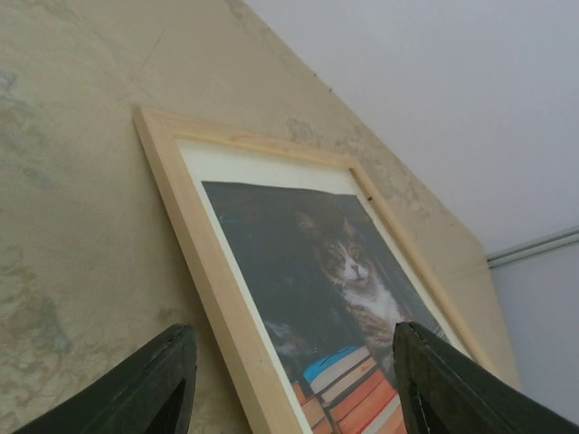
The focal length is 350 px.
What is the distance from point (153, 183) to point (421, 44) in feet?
1.544

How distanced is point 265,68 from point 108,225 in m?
0.336

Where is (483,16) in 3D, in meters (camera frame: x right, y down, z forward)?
(0.276, -0.288, 0.500)

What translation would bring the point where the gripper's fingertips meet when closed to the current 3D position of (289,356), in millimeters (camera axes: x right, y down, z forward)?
(-3, 76, 183)

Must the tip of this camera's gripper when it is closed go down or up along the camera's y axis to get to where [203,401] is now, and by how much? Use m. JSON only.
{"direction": "down", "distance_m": 0.090}

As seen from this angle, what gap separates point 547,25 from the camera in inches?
19.60

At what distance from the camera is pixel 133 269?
0.805 feet

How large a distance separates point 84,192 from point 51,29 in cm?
14.4

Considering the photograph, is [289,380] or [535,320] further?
[535,320]

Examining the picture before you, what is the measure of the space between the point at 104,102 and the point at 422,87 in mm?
502

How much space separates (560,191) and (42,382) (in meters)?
0.886

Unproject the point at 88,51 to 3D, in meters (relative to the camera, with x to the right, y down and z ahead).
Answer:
(-0.170, -0.140, 0.293)

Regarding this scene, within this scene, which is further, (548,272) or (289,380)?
(548,272)

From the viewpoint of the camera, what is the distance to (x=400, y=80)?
0.591 metres

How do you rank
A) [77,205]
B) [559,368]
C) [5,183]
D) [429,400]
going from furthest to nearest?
[559,368] → [77,205] → [5,183] → [429,400]

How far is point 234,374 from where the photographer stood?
216 mm

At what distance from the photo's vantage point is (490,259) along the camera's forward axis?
0.907 m

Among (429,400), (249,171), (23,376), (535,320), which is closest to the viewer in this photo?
(429,400)

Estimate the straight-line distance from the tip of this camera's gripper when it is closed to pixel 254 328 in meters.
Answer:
0.148

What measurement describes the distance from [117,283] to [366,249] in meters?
0.312

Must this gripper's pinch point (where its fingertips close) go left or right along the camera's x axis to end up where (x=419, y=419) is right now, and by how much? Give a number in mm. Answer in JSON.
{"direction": "right", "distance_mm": 29}

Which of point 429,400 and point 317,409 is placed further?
point 317,409

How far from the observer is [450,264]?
67.7 cm

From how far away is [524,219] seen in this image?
0.802 meters

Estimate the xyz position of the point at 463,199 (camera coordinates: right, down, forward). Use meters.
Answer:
(0.383, -0.042, 0.778)

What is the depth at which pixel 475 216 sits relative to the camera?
0.816m

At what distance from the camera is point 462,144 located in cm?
66.9
